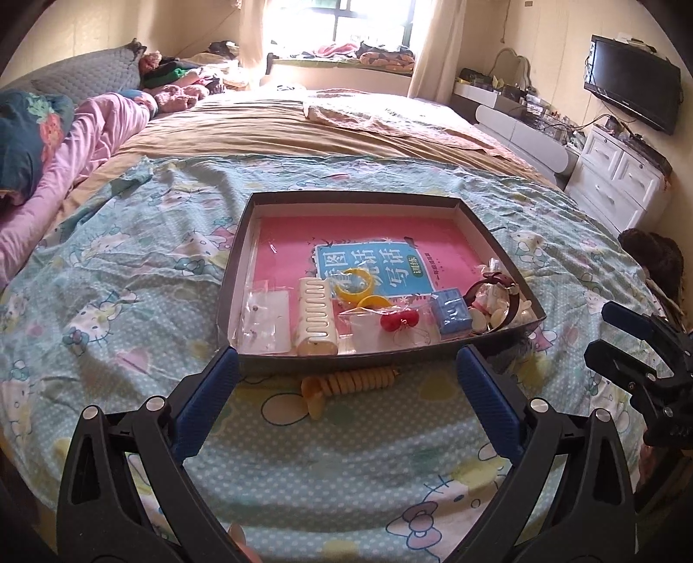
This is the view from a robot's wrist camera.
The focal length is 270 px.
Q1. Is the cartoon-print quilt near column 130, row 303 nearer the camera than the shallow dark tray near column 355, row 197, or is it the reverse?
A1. The cartoon-print quilt is nearer.

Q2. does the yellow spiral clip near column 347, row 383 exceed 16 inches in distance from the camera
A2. no

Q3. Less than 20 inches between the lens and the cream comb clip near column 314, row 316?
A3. yes

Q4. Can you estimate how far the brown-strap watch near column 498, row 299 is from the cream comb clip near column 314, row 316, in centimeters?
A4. About 19.1 centimeters apart.

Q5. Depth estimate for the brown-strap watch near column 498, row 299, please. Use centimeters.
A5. Approximately 24.7 centimeters.

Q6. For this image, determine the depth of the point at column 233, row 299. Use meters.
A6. Looks like 0.218 meters.

